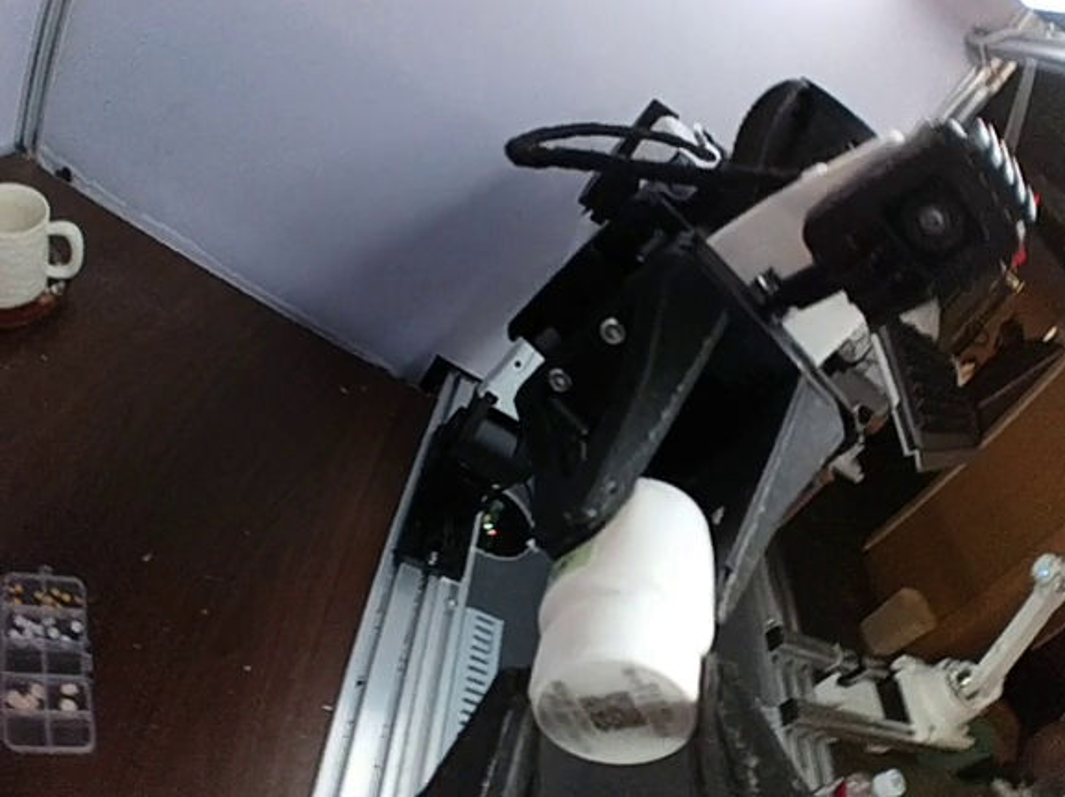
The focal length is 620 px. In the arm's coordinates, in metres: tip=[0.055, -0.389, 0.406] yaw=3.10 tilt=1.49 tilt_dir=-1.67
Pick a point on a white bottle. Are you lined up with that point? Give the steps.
White bottle: at (624, 620)
Spot straight below the gripper: (615, 693)
Offset right in the image: about -0.010 m
Offset up in the image: about 0.001 m
Image right, in the arm's axes = (cos(yaw), sin(yaw)) = (cos(3.10), sin(3.10)) = (-0.999, 0.042)
Image up, in the arm's axes = (-sin(yaw), cos(yaw)) = (-0.042, -0.999)
Move = offset right * image right + offset up * image up = -0.010 * (-0.999, 0.042) + 0.001 * (-0.042, -0.999) = (0.010, -0.001) m
Goal = tip + move = (0.055, -0.389) + (0.010, -0.001) = (0.065, -0.390) m
Distance to move = sqrt(0.010^2 + (-0.001)^2) = 0.010 m
Lined up (within 0.02 m)? 0.010 < 0.02, so yes
